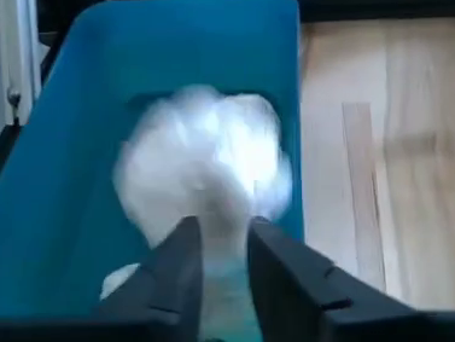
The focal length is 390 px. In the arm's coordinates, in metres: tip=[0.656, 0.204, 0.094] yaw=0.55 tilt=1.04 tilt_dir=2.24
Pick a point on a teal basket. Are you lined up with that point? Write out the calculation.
Teal basket: at (146, 46)
Spot straight below the gripper: (254, 327)
Gap right in the image ≈ -0.050 m
Gap up in the image ≈ 0.157 m
Image right, in the arm's axes = (cos(yaw), sin(yaw)) = (cos(0.55), sin(0.55)) = (0.853, 0.523)
Image up, in the arm's axes = (-sin(yaw), cos(yaw)) = (-0.523, 0.853)
Move = gap right × image right + gap up × image up = -0.050 × (0.853, 0.523) + 0.157 × (-0.523, 0.853) = (-0.125, 0.108) m
New position = tip + move = (0.656, 0.204) + (-0.125, 0.108) = (0.531, 0.312) m
Length of the move = √((-0.125)² + 0.108²) = 0.165 m
Lined up (within 0.02 m)? 0.165 ≥ 0.02, so no
